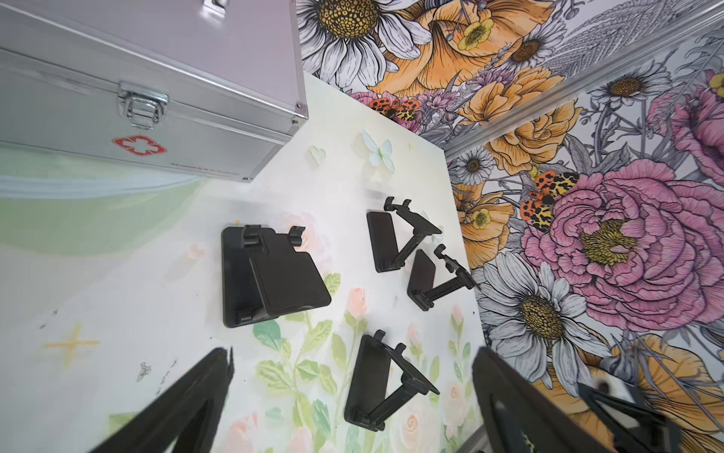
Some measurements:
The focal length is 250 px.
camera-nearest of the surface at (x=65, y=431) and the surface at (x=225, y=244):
The surface at (x=65, y=431)
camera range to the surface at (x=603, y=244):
58.7 cm
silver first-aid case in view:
YES
